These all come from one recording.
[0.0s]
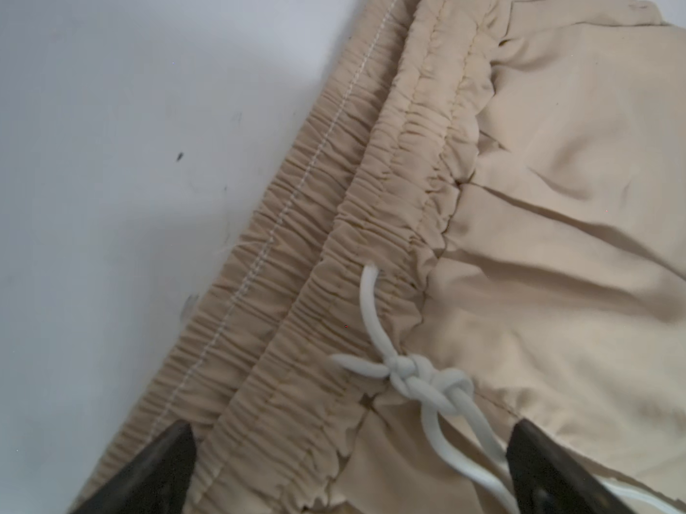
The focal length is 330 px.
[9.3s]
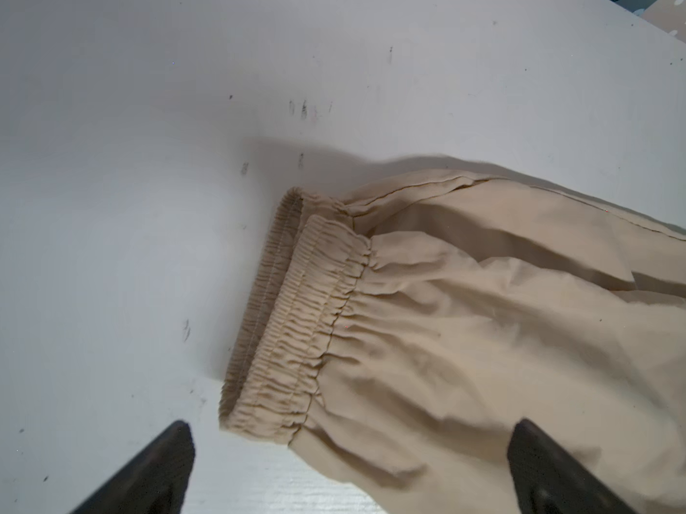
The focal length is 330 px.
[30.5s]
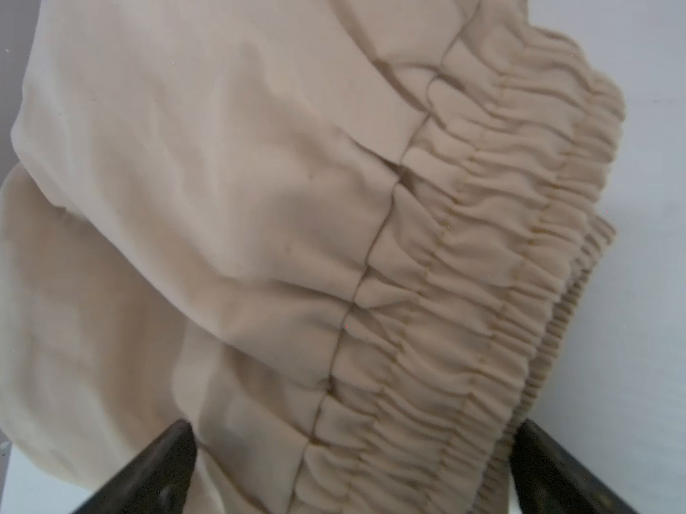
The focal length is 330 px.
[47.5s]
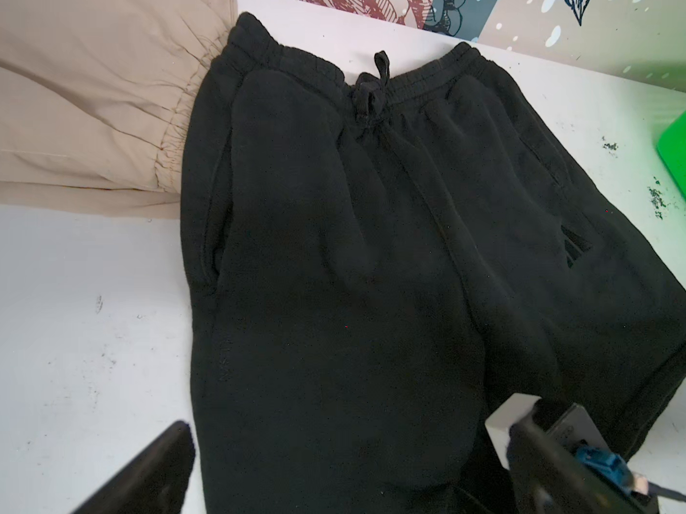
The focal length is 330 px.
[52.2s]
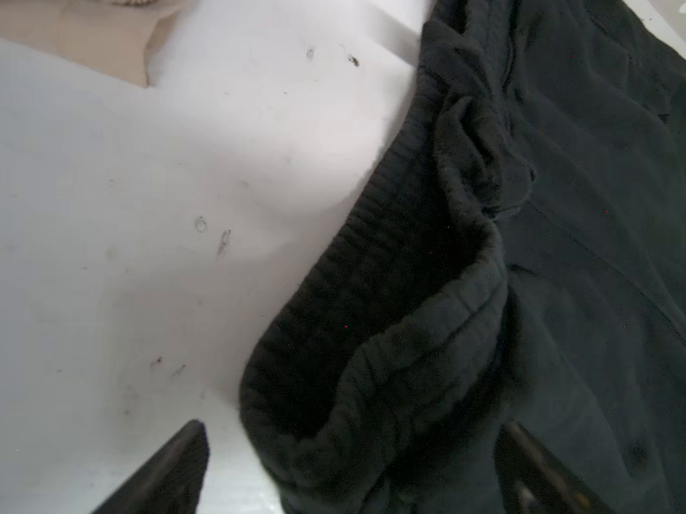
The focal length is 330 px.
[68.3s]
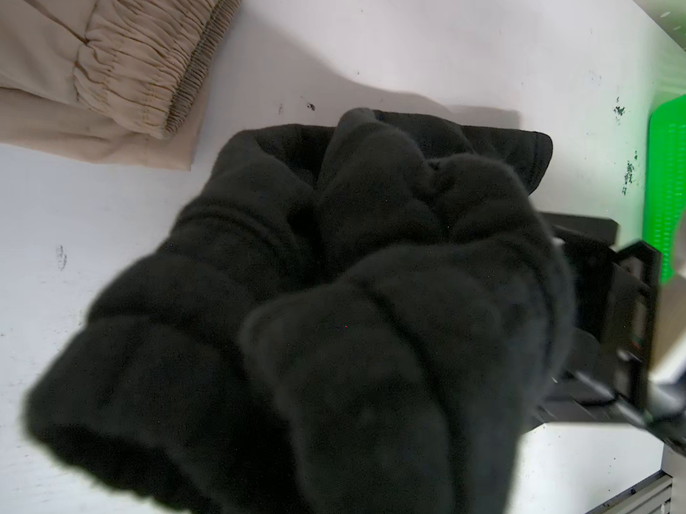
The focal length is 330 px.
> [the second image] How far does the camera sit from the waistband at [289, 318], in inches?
About 7.3 inches from the camera.
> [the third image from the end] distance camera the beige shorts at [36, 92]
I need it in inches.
Looks like 9.7 inches.
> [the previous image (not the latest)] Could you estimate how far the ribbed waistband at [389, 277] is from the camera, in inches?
About 5.6 inches from the camera.
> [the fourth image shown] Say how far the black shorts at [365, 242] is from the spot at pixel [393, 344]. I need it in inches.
Roughly 3.3 inches.
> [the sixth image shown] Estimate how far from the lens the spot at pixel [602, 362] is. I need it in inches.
It's about 6.0 inches away.
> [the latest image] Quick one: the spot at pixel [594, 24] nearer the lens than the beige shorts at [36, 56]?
no
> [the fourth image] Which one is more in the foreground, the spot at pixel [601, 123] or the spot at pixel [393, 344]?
Going with the spot at pixel [393, 344].
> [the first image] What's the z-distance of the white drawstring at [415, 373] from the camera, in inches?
I'd estimate 4.7 inches.
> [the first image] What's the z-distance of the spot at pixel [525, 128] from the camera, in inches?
Estimated at 5.9 inches.
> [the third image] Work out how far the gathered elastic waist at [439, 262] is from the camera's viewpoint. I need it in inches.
Roughly 3.1 inches from the viewpoint.
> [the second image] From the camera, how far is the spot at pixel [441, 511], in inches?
Depth: 8.5 inches.
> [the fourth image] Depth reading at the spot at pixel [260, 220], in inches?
I'd say 10.4 inches.
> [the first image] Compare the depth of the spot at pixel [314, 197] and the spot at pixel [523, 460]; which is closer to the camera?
Going with the spot at pixel [523, 460].
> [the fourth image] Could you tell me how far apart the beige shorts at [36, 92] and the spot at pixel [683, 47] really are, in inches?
Approximately 32.4 inches.
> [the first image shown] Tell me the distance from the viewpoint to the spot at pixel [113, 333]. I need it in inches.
Approximately 4.1 inches.
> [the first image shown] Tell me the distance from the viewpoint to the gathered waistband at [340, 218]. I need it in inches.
Somewhere near 4.7 inches.
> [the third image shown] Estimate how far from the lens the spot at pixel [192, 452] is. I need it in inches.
Roughly 3.8 inches.
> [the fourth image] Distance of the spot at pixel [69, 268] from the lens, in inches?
Around 10.2 inches.
